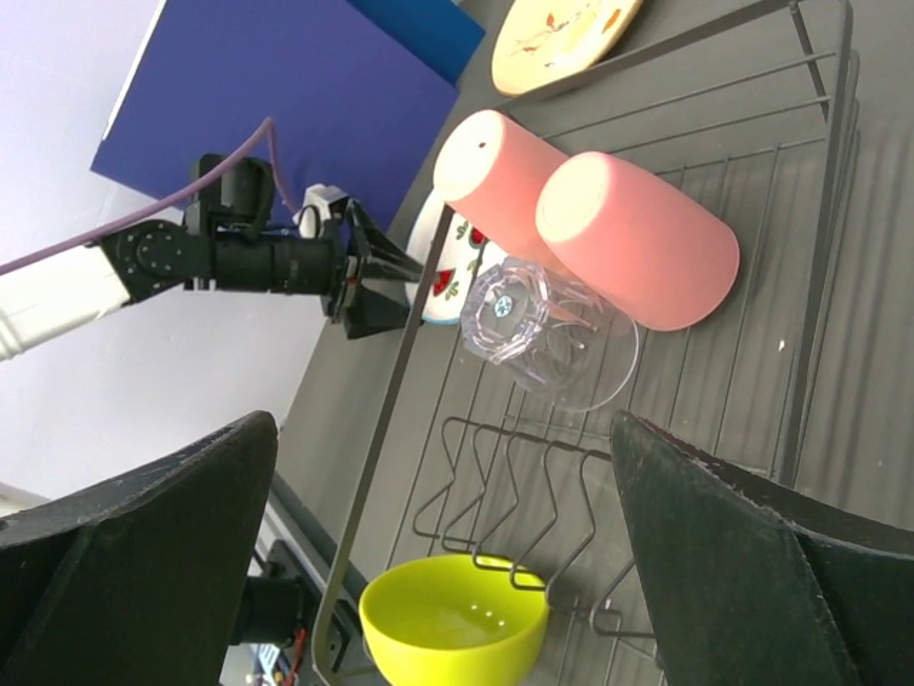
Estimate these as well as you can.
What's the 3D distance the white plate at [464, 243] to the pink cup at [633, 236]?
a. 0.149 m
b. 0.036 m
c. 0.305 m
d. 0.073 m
c
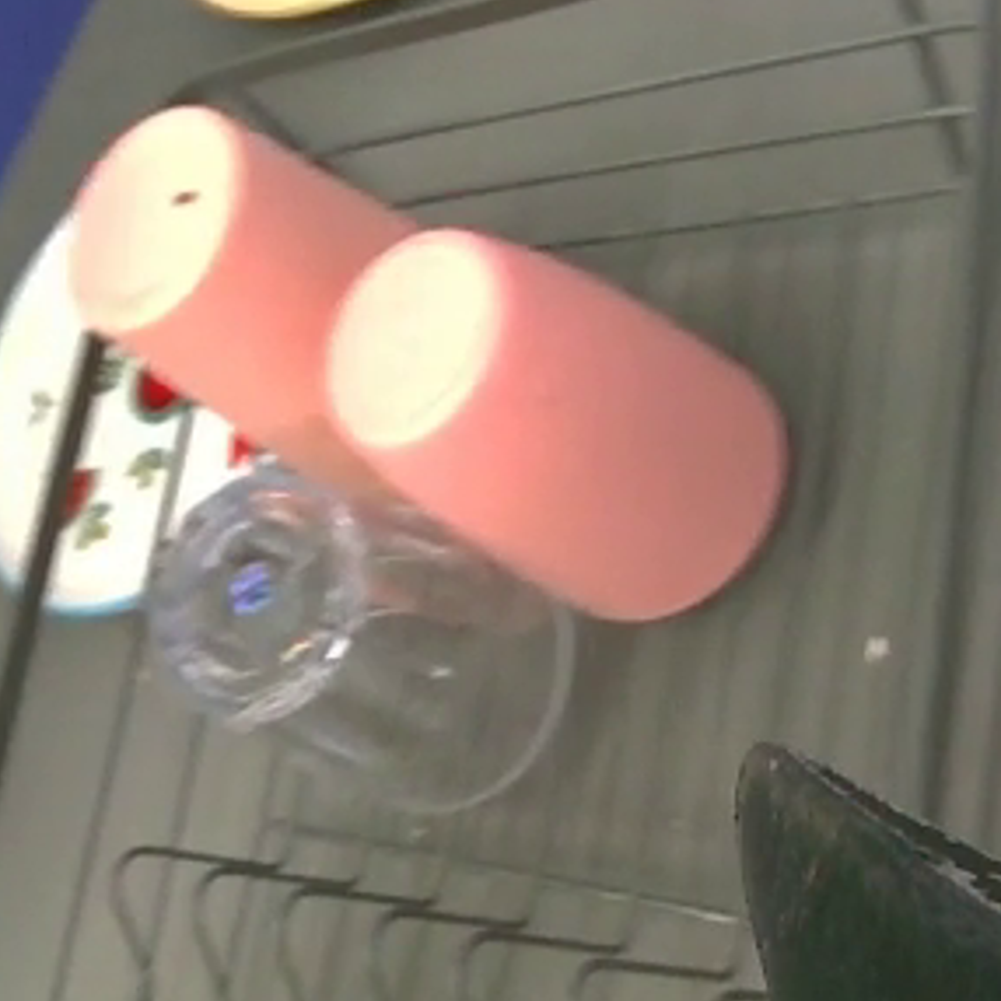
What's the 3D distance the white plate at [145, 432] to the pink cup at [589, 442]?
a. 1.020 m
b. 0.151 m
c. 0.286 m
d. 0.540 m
c
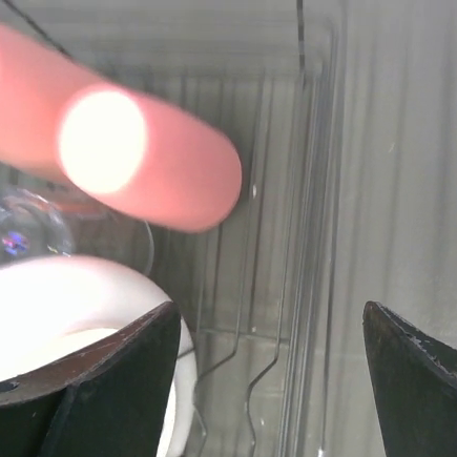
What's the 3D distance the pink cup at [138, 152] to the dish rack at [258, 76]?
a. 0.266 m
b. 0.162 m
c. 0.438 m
b
